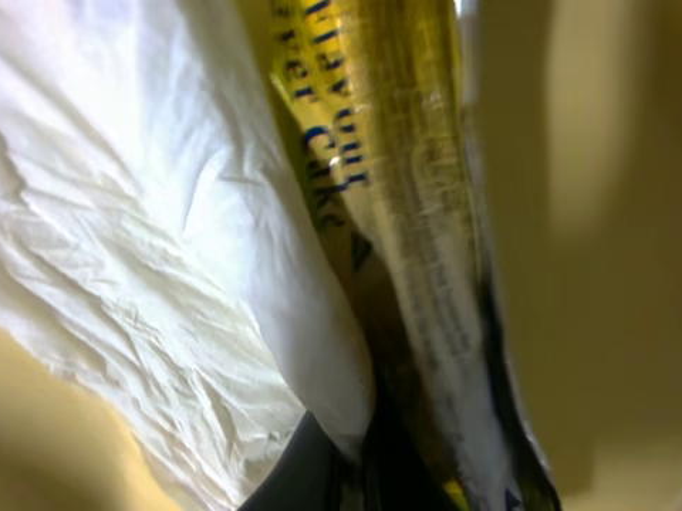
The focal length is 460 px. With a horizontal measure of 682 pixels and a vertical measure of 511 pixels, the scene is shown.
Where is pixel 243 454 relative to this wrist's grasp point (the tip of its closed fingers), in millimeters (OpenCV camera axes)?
(-23, 10, 9)

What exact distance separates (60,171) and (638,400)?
14.0 centimetres

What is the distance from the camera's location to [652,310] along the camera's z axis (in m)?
0.103

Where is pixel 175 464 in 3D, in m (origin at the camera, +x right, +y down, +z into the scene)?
(-0.039, 0.049, 0.108)

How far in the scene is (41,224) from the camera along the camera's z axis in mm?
97

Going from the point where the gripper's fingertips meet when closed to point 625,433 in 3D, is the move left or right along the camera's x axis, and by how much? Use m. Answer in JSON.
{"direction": "right", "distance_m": 0.070}

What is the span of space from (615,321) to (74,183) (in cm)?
12.1

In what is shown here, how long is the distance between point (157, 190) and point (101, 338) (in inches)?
1.43

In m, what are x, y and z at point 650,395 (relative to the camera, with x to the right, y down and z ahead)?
(0.074, 0.034, 0.109)

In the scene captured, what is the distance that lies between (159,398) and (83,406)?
2.3 centimetres

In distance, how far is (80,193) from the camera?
0.095m

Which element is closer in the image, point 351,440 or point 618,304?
point 351,440

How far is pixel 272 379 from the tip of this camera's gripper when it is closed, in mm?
18

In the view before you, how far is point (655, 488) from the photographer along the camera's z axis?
0.388 ft

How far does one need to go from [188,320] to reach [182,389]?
0.017 metres

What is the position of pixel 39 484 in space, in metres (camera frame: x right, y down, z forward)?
(-0.074, 0.056, 0.113)

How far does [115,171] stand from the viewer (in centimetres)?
9.2

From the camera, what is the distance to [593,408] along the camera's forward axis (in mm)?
111

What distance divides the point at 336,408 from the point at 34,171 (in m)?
0.077

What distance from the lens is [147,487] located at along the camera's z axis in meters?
0.115

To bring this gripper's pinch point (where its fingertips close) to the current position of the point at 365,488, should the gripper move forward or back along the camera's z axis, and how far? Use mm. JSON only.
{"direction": "back", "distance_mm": 37}

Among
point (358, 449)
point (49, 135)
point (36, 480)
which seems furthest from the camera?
point (36, 480)

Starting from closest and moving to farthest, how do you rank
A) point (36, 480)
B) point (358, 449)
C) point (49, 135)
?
point (358, 449)
point (49, 135)
point (36, 480)

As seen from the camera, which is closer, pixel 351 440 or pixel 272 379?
pixel 351 440

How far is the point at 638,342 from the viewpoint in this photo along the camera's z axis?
10.5 cm

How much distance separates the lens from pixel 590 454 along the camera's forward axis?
4.52 inches

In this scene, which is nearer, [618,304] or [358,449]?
[358,449]
